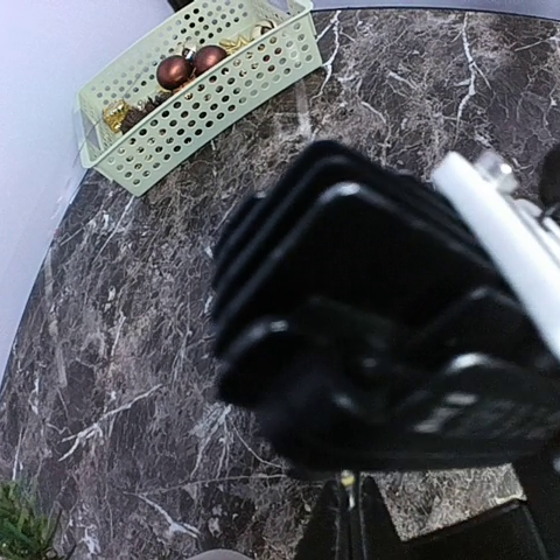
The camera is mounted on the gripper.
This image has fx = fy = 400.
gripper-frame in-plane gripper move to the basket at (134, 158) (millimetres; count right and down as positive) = (-222, -56)
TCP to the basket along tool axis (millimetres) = 327
